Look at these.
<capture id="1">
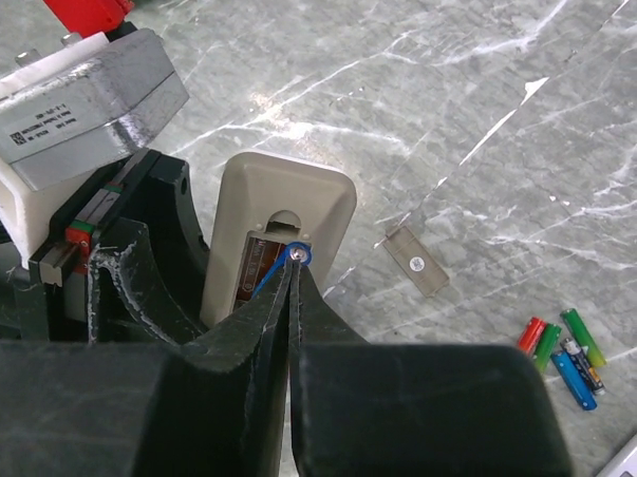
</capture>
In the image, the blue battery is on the right.
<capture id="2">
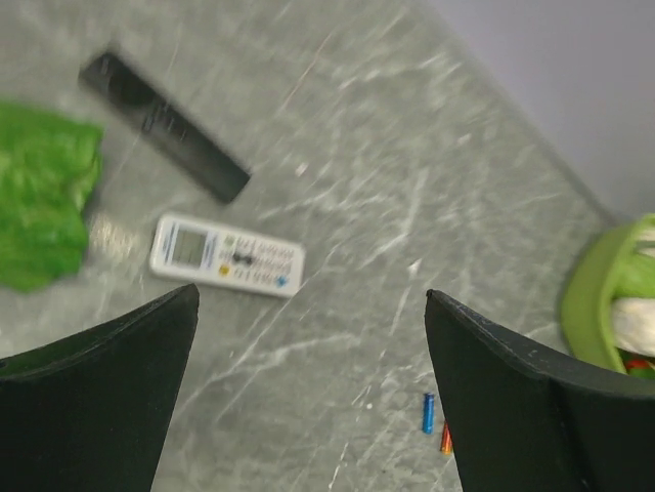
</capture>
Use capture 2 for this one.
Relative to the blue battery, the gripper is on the left.
